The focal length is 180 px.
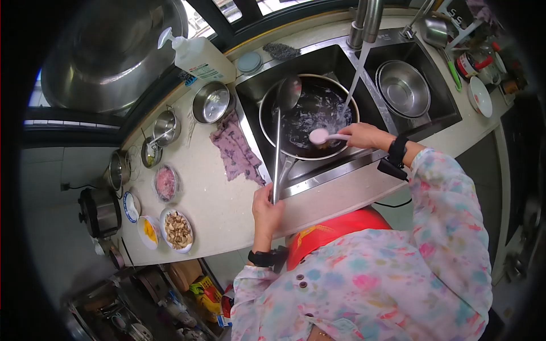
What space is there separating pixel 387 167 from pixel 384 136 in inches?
2.72

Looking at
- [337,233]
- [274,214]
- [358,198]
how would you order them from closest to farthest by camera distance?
[337,233] < [274,214] < [358,198]

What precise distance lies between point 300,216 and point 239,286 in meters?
0.242

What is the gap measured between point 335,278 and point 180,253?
61.8cm

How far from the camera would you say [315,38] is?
1.365 feet

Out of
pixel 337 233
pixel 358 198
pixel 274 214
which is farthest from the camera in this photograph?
pixel 358 198

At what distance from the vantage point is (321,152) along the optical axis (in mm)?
570

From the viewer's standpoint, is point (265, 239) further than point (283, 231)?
No

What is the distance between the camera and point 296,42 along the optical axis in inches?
16.83

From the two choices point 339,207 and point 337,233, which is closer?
point 337,233

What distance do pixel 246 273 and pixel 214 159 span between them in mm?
341

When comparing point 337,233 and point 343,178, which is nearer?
point 337,233

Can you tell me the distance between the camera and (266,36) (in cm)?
41.0

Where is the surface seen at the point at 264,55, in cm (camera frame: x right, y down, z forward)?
(-6.8, -38.5, 45.1)

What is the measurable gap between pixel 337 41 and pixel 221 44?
35.9 cm

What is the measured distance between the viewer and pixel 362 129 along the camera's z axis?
352 mm

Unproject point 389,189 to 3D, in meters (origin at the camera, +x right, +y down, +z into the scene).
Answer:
(0.283, 0.034, 0.421)

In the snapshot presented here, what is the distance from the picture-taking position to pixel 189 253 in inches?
21.61

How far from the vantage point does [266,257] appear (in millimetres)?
374

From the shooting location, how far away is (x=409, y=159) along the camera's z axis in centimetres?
27.1

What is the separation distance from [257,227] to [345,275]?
237 mm

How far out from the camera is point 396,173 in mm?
314

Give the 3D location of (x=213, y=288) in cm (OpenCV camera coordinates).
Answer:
(-70.2, 108.4, 134.0)
